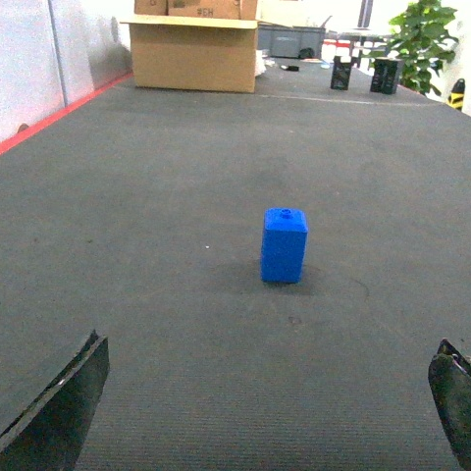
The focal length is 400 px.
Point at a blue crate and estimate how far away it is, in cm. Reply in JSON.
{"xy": [285, 235], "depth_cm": 41.9}
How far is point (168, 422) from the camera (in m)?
0.302
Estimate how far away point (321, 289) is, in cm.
44.2
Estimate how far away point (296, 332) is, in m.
0.385
